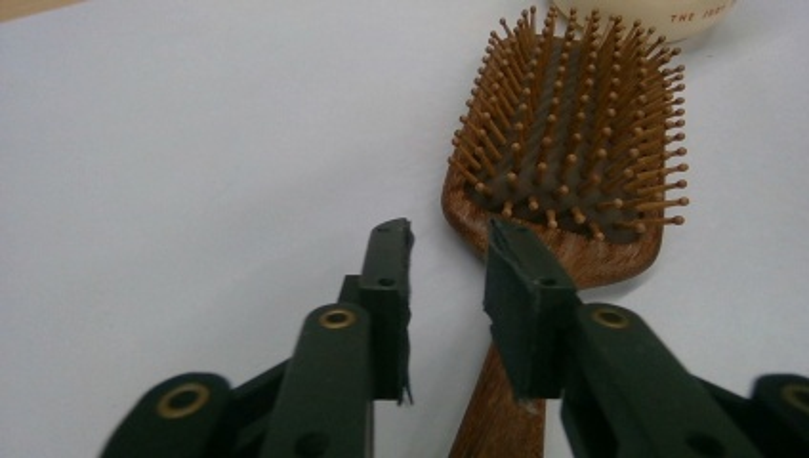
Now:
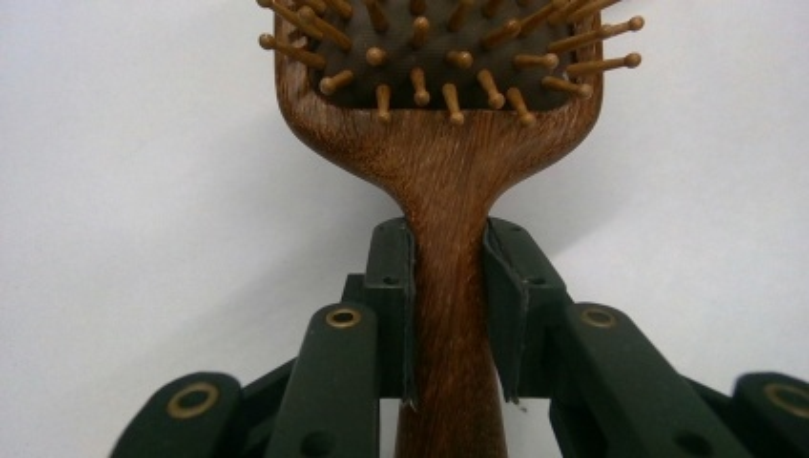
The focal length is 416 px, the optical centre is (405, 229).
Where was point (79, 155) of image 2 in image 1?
[170, 200]
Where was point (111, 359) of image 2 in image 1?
hidden
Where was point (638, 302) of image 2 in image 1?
[725, 370]
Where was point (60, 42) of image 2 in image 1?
[150, 92]
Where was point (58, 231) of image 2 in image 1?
[151, 274]
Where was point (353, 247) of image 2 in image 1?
[444, 303]
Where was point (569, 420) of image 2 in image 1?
on the gripper
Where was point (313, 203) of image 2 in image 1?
hidden
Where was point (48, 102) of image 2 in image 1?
[140, 147]
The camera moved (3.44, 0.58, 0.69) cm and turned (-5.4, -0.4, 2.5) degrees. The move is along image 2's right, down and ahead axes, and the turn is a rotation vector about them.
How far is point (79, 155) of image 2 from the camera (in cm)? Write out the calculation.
In image 1: (170, 200)
Lens distortion: small
With the camera's turn undone = (170, 200) rotated by (5.4, 0.4, -2.5) degrees = (170, 171)
Disparity in x = 170 - 79 = 91 px
Pixels from centre = 170 - 405 = -235 px
Depth = (focal length * move right - pixels from centre * move ahead) / disparity = (416 * 3.44 - (-235) * 0.69) / 91 = (1431.04 - (-162.15)) / 91 = 1593.19 / 91 = 17.5 cm
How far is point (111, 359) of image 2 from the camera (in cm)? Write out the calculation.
In image 1: hidden, so can't triangulate
Depth by eye: about 13.4 cm
